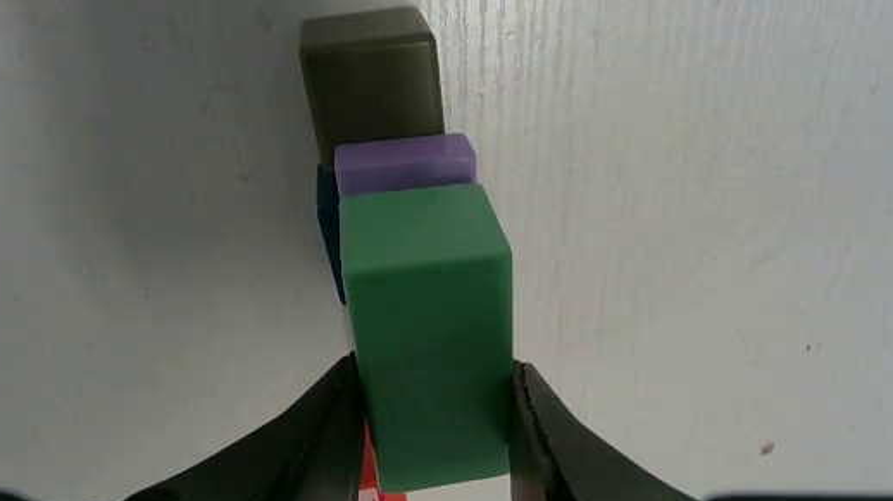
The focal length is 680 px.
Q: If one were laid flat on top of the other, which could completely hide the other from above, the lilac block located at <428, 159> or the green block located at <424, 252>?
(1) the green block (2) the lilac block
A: 1
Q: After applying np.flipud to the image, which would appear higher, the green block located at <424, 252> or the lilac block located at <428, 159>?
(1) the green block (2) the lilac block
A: 1
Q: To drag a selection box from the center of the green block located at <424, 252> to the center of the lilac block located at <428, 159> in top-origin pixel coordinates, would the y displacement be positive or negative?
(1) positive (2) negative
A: 2
